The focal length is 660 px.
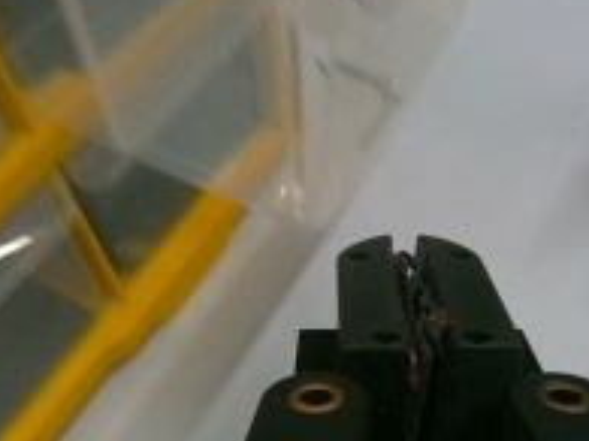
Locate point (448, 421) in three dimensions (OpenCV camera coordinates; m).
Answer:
(0.019, 0.024, 0.076)

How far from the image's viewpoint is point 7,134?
20.9 centimetres

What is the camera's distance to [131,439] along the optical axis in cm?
26.8

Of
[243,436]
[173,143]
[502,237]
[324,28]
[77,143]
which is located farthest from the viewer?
[502,237]

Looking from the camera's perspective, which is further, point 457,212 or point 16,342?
point 457,212

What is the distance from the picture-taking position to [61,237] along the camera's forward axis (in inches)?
8.82

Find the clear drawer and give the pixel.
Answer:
[197, 46]

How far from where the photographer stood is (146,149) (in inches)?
7.64

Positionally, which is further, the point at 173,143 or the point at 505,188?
the point at 505,188

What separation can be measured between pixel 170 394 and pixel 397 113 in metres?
0.155

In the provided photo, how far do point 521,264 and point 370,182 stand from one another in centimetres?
9.0

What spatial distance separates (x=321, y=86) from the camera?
0.471 ft

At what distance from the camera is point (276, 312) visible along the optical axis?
11.89 inches

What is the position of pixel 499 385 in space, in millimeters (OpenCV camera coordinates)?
(24, 19, 74)

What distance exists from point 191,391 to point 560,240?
0.628 ft

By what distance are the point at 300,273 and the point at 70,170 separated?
126mm

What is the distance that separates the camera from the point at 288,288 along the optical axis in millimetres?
311

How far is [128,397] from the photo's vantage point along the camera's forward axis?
0.920 feet
